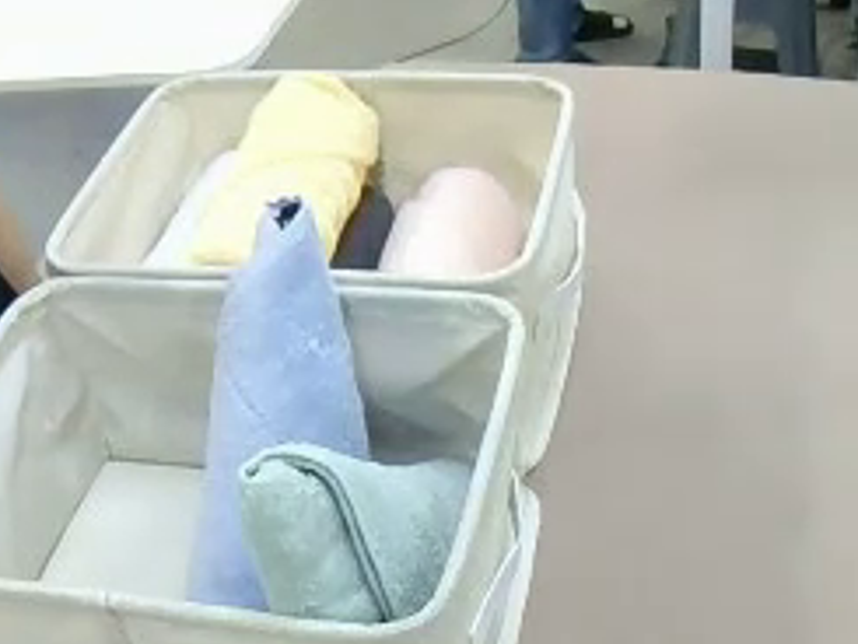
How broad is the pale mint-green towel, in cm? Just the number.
6.6
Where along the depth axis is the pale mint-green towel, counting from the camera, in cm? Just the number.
48.6
